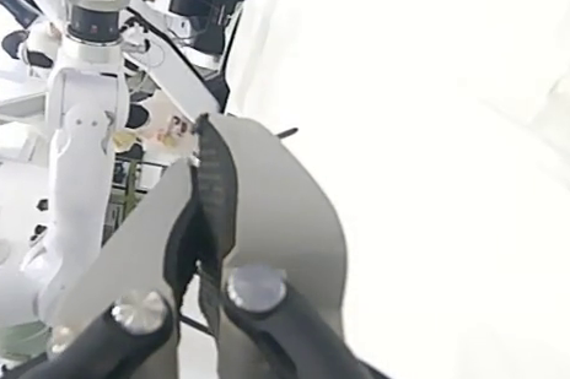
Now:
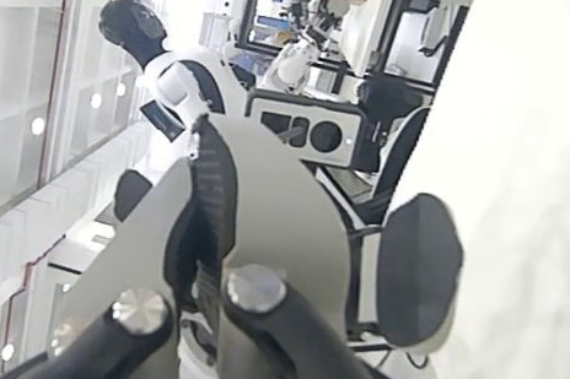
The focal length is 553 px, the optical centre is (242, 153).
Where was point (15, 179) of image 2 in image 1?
out of view
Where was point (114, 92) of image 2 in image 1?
out of view
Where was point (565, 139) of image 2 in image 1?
out of view
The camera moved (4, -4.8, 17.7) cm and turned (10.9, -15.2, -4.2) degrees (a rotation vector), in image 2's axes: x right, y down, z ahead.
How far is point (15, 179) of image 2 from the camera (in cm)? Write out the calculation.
Match in image 1: out of view, so can't triangulate
Depth by eye ~ 529.9 cm
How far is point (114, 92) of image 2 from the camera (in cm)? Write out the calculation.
Match in image 1: out of view, so can't triangulate
Depth by eye ~ 629.2 cm
